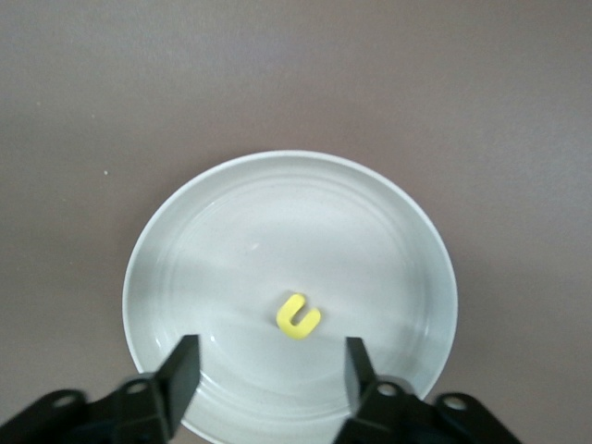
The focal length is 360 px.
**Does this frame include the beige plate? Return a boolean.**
true

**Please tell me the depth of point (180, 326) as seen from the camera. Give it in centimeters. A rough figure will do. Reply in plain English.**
Measured from the camera, point (180, 326) is 23 centimeters away.

